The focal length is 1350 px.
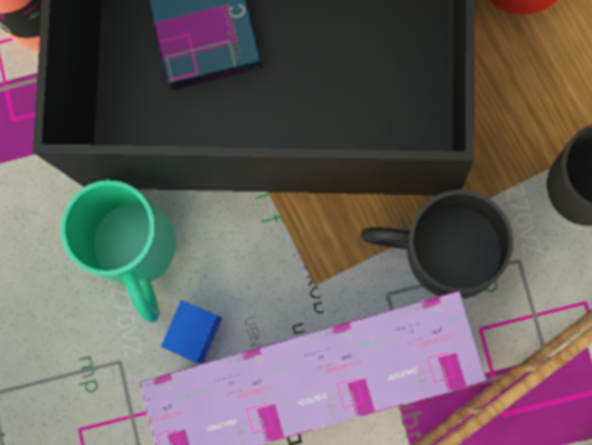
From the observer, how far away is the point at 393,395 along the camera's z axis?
0.89m

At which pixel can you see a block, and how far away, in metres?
[190,332], 1.029 metres

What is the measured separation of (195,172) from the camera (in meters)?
0.99

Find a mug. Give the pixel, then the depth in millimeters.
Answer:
[452, 243], 1059 millimeters

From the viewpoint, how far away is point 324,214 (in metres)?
1.07

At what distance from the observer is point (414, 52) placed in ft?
3.54

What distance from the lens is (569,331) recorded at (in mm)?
1040

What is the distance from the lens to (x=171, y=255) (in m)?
1.06

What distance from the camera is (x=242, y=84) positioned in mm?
1085

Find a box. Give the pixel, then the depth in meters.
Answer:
(204, 32), 1.066 meters
